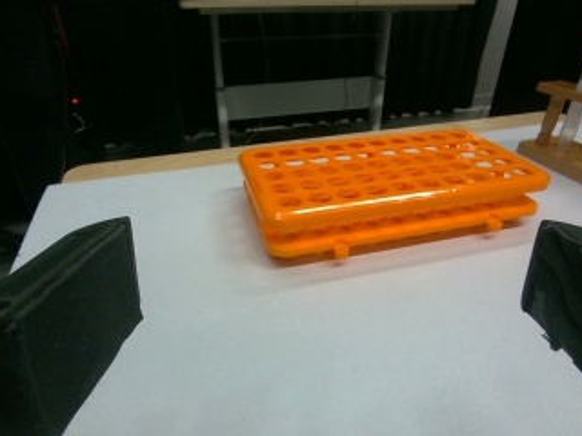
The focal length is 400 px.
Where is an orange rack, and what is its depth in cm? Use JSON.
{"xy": [350, 193], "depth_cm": 30.2}
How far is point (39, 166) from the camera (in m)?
1.282
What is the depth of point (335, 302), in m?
0.266
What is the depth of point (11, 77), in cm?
113.7
